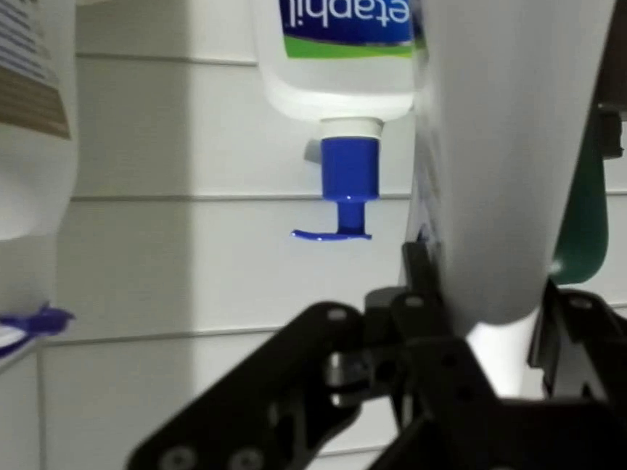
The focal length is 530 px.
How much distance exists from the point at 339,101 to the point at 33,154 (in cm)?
14.0

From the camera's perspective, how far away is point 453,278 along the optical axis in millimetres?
144

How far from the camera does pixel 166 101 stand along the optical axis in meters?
0.294

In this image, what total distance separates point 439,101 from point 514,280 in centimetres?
5.1

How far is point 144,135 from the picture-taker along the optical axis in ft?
0.966

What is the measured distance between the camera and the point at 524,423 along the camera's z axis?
0.287 feet

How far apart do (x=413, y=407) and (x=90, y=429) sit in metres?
0.249

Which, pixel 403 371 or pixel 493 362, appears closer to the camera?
pixel 403 371

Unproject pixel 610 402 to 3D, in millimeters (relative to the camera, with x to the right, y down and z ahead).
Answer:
(49, 28, 83)

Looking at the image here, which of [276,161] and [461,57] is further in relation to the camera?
[276,161]

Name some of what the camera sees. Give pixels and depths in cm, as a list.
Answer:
- white bottle [512, 124]: 12.1 cm
- blue-topped pump bottle [342, 88]: 24.8 cm

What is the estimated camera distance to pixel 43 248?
0.160m

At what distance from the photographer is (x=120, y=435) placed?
298 millimetres

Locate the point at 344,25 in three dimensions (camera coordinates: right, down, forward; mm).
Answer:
(15, -97, 245)

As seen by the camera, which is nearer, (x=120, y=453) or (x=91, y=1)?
(x=91, y=1)

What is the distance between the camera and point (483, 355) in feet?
0.495

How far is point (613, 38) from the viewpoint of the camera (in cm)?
25.5

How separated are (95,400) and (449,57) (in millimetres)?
261
